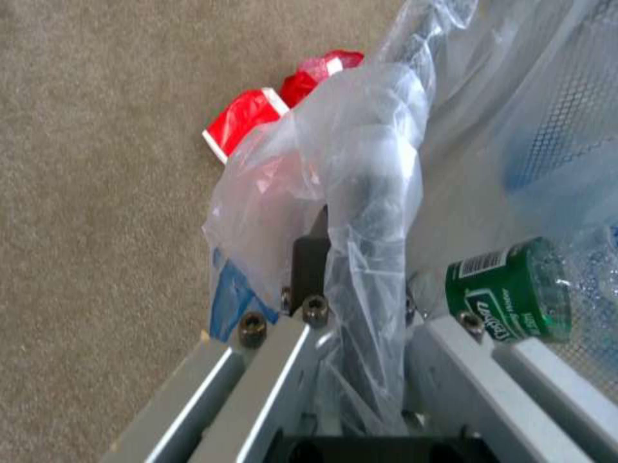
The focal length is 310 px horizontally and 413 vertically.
distance camera the point at (188,427)
In centimetres, please.
Answer:
6.8 cm or so.
depth from camera for the green-labelled bottle at (509,289)
In centimetres, please.
Answer:
18.5 cm.
How far does the point at (183,254) lie from the point of view of this shot? In centimetres, please.
Answer:
It's roughly 40.5 cm from the lens.
The point at (331,51) — depth? In centimetres, please.
Answer:
It's 60.5 cm away.
What depth would a depth sensor at the camera report for the point at (44,19)? In centimetres, please.
Answer:
Estimated at 41.0 cm.
does the point at (212,28) exceed 37 cm in distance from the camera
(Y/N)
Answer:
Y
